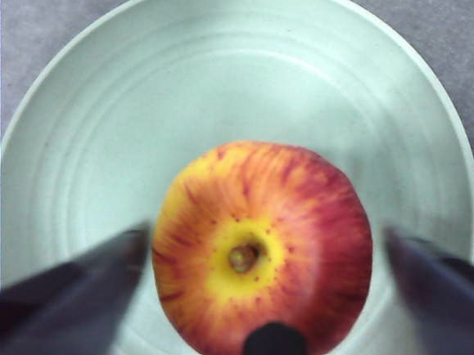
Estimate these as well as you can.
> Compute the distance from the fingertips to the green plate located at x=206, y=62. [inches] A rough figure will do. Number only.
4
